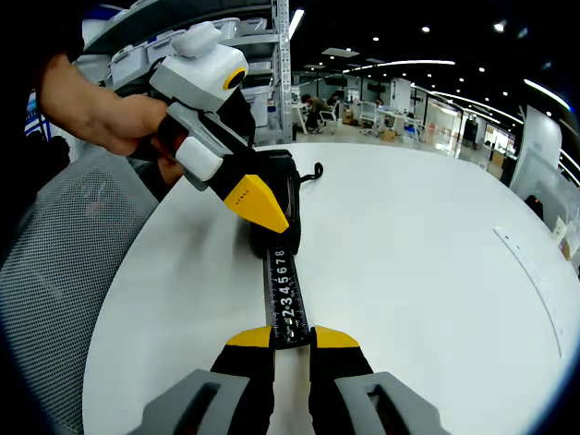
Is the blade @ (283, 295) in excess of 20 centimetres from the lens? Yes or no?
no
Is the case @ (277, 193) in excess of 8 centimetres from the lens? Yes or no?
yes
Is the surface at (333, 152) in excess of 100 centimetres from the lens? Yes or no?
no
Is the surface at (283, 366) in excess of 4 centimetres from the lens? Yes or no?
yes
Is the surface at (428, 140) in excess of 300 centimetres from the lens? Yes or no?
yes
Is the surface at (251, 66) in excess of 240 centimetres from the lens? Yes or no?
no
